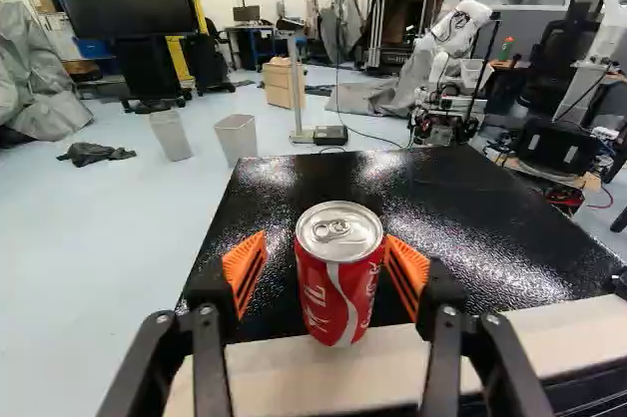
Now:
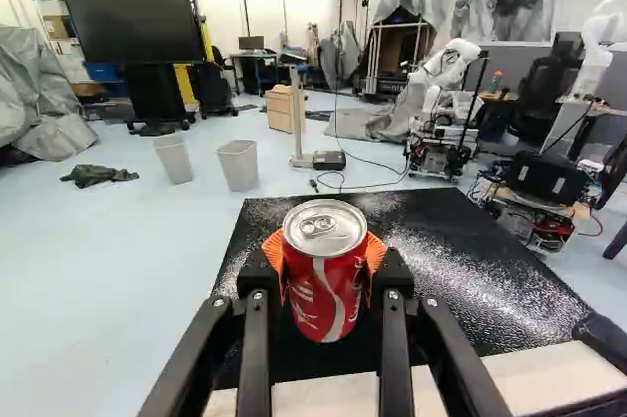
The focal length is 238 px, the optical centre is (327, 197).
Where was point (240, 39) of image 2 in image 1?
[235, 10]
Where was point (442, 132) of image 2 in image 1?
[449, 103]
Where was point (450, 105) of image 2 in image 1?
[458, 75]
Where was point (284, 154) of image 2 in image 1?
[283, 130]
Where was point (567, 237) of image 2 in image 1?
[576, 209]
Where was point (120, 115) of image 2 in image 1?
[114, 93]
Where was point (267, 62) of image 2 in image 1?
[263, 34]
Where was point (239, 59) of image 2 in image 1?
[234, 32]
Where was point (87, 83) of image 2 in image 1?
[79, 60]
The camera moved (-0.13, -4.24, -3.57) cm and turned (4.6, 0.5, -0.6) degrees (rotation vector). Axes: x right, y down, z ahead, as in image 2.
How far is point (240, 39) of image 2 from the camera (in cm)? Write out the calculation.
Same point in image 1: (235, 10)
Lens distortion: small
Corrected for the turn = (235, 10) rotated by (-4.6, -0.5, 0.6) degrees = (240, 38)
Disparity in y = 38 − 39 = -1 px, too small to triangulate
Estimated depth ≈ 585.2 cm
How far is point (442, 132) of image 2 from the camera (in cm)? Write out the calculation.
Same point in image 1: (449, 103)
Lens distortion: small
Corrected for the turn = (449, 103) rotated by (-4.6, -0.5, 0.6) degrees = (444, 126)
Disparity in y = 126 − 132 = -6 px, too small to triangulate
Estimated depth ≈ 212.9 cm
